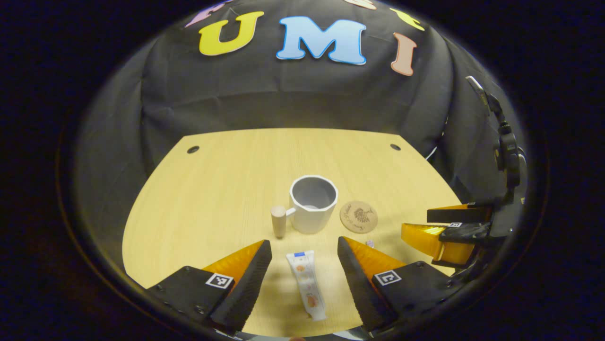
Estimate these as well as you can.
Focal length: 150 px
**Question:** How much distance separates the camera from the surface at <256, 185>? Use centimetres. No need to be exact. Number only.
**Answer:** 36

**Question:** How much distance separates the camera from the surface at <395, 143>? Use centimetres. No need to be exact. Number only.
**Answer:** 64

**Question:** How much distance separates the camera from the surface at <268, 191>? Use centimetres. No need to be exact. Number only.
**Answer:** 35

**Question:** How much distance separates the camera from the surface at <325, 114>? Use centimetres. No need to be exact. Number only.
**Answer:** 66

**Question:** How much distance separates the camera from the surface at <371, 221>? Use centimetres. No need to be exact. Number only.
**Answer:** 29

